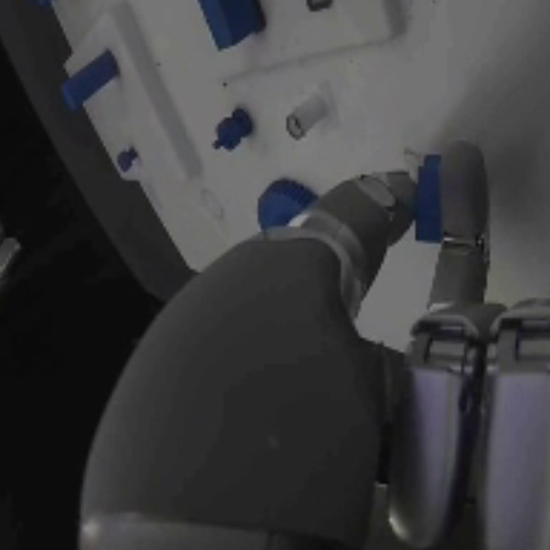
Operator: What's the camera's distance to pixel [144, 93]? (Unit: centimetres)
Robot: 24.8cm
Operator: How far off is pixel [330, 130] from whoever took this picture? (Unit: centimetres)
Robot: 17.1cm
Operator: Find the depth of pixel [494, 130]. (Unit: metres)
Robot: 0.112m
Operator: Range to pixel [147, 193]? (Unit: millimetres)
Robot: 412mm
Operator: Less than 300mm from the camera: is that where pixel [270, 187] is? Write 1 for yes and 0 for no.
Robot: 1
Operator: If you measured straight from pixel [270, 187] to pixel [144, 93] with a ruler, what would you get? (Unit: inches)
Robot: 4.1in
